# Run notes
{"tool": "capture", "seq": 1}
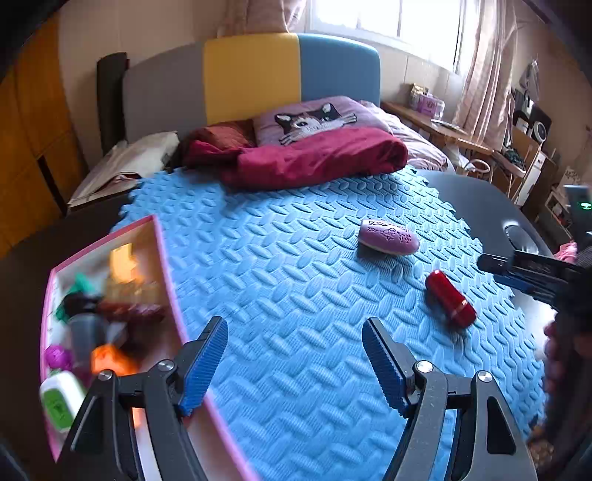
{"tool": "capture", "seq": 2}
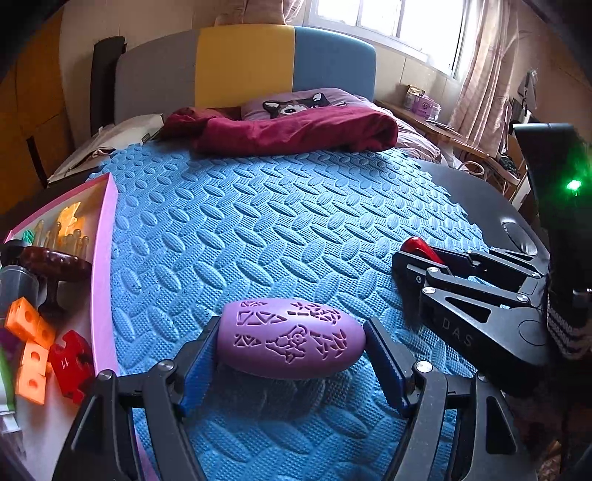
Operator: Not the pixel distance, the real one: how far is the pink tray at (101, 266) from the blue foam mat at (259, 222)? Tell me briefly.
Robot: Looks like 5.1 inches.
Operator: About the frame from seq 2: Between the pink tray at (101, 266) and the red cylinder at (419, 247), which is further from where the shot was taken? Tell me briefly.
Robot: The red cylinder, I'd say.
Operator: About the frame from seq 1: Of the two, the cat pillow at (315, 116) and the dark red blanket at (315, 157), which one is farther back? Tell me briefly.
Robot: The cat pillow is the farther one.
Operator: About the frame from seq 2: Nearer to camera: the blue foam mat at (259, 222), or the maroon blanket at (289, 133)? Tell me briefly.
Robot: The closer one is the blue foam mat.
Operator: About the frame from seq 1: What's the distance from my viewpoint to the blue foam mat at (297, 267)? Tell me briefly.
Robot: 9.0 inches from the camera.
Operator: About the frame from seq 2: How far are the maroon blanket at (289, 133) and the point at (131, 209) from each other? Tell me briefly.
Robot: Roughly 8.5 inches.
